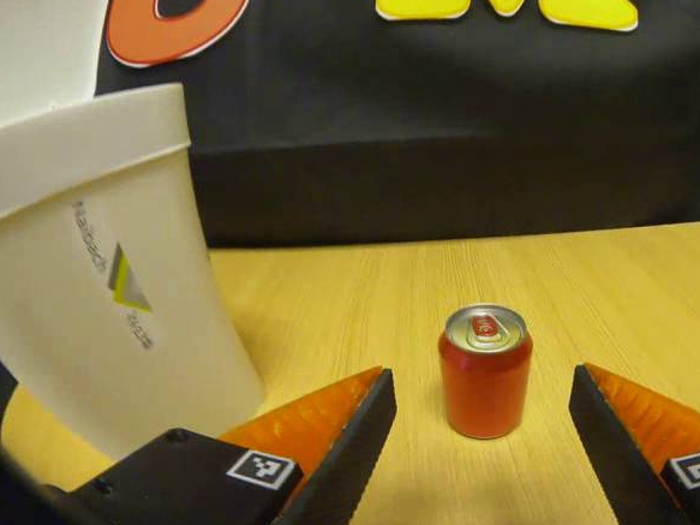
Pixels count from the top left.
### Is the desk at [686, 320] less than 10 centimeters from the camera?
no

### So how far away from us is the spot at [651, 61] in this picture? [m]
About 0.328 meters from the camera.

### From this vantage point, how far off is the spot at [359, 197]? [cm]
It's about 54.1 centimeters away.

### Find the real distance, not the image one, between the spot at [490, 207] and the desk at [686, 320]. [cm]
About 32.8 centimeters apart.

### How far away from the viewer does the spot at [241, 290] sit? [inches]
20.6 inches.

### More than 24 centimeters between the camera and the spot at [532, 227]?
yes

